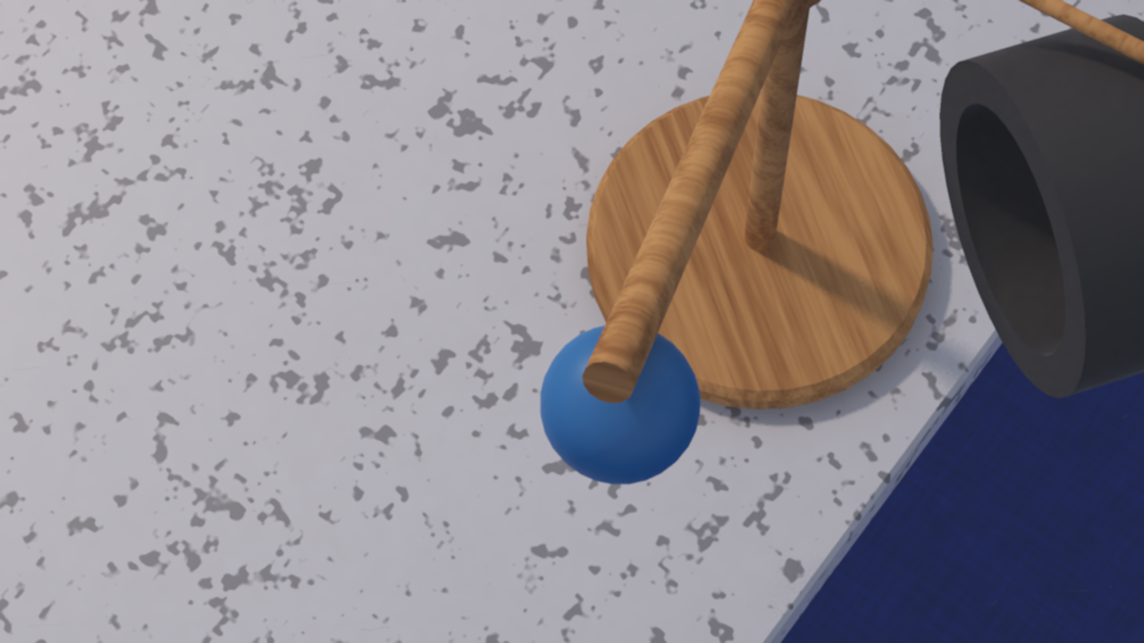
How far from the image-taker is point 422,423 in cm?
84.9

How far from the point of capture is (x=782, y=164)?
0.80m

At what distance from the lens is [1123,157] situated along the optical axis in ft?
2.00

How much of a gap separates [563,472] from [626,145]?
13.3cm

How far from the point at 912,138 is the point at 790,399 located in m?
0.13

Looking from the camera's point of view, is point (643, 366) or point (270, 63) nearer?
point (643, 366)

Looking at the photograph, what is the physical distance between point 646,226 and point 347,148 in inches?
4.92

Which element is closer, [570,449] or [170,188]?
[570,449]

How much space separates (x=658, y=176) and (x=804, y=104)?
6.5 cm

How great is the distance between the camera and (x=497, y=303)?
86.9cm

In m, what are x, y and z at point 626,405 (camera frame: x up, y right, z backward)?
(-0.020, 0.013, -0.544)

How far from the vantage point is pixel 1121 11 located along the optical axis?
916mm

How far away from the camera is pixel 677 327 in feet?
2.78

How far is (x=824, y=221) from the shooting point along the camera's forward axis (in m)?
0.86

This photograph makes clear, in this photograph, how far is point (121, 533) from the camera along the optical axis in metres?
0.83

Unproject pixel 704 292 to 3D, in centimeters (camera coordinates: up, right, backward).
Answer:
(1.1, 5.0, -85.4)

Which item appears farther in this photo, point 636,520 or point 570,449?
point 636,520

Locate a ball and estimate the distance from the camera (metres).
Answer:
[626, 426], 0.545 metres
